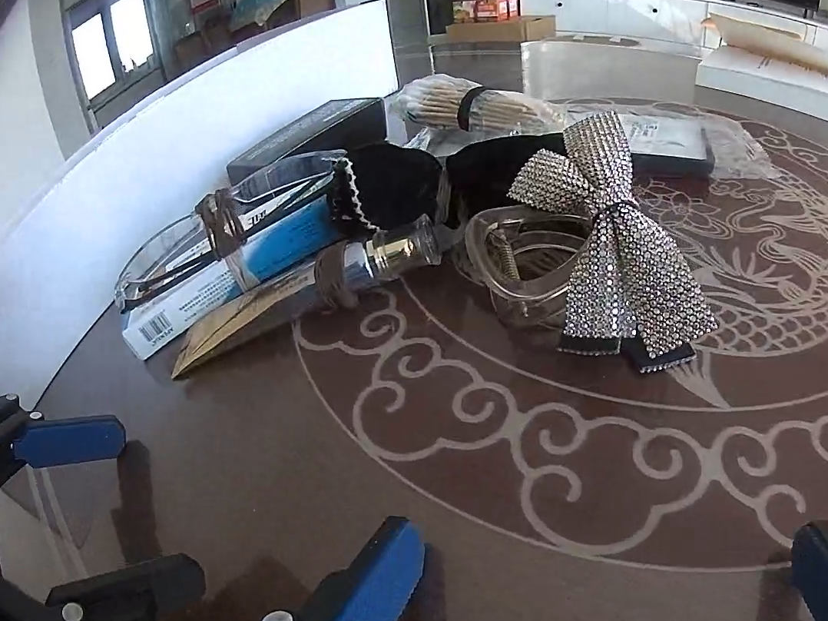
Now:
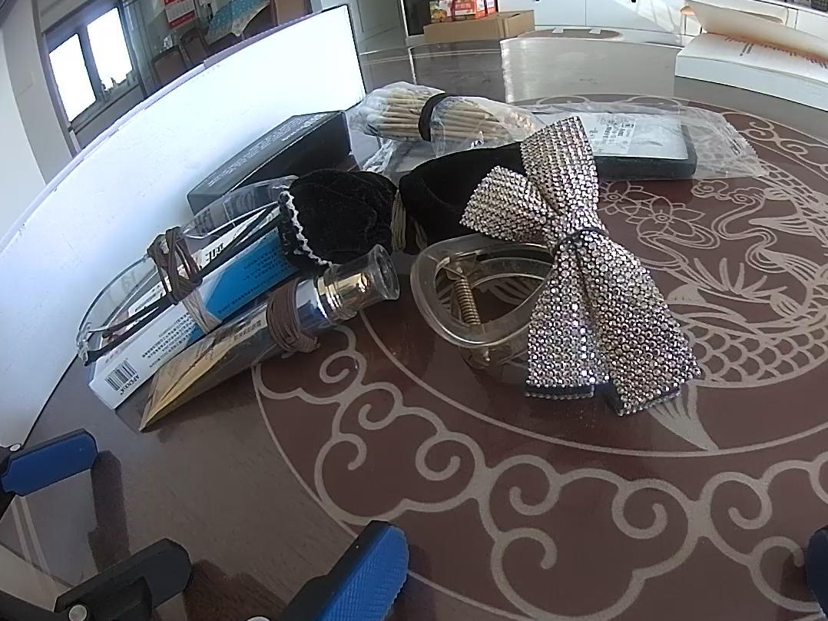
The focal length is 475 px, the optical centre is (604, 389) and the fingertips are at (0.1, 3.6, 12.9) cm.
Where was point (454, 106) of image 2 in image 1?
[493, 99]
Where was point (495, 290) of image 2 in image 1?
[527, 262]
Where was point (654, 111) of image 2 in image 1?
[675, 115]
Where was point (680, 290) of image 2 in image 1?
[696, 273]
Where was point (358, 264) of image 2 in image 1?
[405, 230]
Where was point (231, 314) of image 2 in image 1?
[273, 274]
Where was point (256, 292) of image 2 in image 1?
[300, 254]
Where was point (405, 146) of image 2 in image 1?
[441, 134]
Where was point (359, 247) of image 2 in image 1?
[407, 214]
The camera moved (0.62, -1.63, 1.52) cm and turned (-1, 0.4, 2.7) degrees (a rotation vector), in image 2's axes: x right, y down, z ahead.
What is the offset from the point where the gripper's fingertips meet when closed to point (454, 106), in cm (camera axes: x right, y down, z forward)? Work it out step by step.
In image 1: (493, 99)
Lens distortion: too large to triangulate
Depth by eye ≈ 19.6 cm
Right of the camera ≈ -7.4 cm
Down from the camera ≈ -14.0 cm
Offset = (right, down, depth) − fingertips = (-7.4, -14.0, 19.6) − (0.1, 3.6, 12.9) = (-7.5, -17.6, 6.7) cm
Would the fingertips close on that exact spot? no
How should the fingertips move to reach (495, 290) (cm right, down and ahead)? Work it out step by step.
In image 1: (527, 262)
Lens distortion: too large to triangulate
Depth by eye ≈ 15.5 cm
Right of the camera ≈ -3.7 cm
Down from the camera ≈ -3.3 cm
Offset = (right, down, depth) − fingertips = (-3.7, -3.3, 15.5) − (0.1, 3.6, 12.9) = (-3.8, -6.9, 2.6) cm
Would the fingertips close on that exact spot? no
